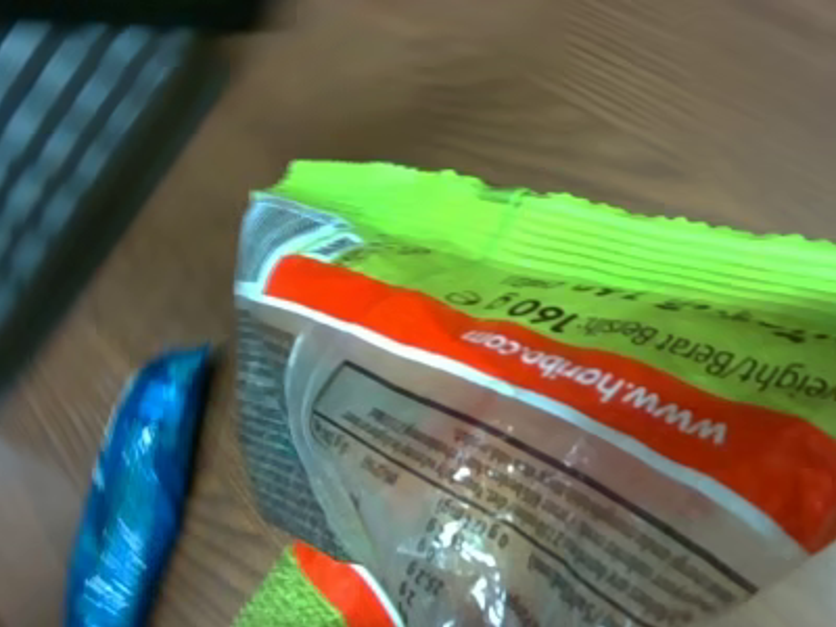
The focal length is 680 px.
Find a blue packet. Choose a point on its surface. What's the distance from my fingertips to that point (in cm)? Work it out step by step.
Where the fingertips would meet: pixel (489, 622), depth ≈ 9.5 cm
Blue packet: pixel (143, 471), depth ≈ 37.8 cm
Forward = object depth - fingertip depth = 37.8 - 9.5 = 28.3 cm
Right of the fingertips ≈ -19.5 cm
Down from the fingertips ≈ 2.0 cm
Distance = sqrt(forward^2 + right^2 + down^2) = sqrt(28.3^2 + (-19.5)^2 + 2.0^2) = 34.4 cm
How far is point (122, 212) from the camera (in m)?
0.466
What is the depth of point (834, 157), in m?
0.295
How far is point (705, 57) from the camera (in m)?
0.330
